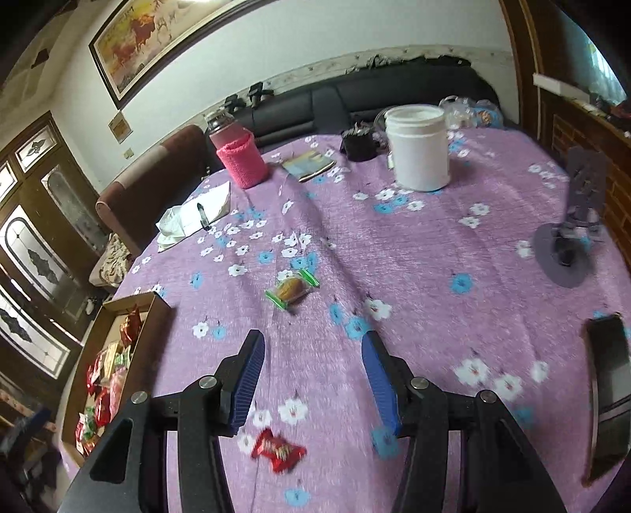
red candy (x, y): (278, 450)
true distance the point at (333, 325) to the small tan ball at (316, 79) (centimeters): not visible
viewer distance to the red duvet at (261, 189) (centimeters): no red duvet visible
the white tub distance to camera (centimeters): 24.2
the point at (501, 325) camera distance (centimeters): 15.1
